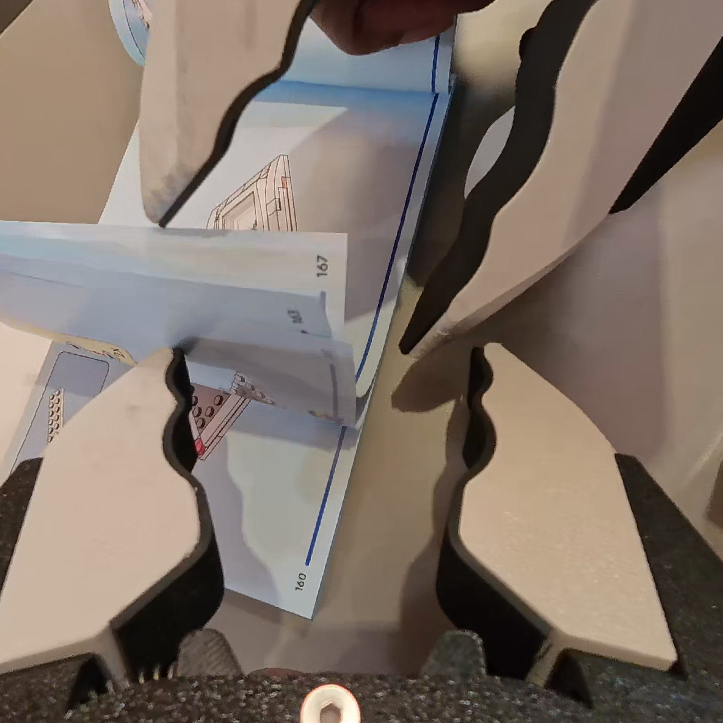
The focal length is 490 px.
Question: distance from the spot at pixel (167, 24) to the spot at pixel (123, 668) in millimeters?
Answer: 100

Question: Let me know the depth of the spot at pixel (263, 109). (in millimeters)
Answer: 201

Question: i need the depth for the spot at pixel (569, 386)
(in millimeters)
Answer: 159

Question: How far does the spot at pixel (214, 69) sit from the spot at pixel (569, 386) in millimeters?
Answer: 130

